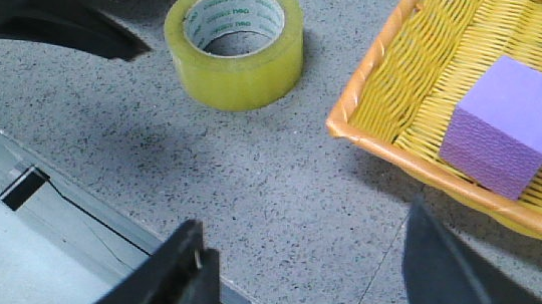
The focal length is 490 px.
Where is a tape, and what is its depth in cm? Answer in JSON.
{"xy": [224, 7], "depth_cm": 43.0}
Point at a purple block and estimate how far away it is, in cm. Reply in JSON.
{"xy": [512, 118], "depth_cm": 30.4}
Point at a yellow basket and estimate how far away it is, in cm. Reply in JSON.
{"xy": [460, 15], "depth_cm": 43.0}
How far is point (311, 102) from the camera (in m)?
0.406
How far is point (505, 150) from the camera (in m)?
0.306
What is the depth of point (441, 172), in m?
0.286
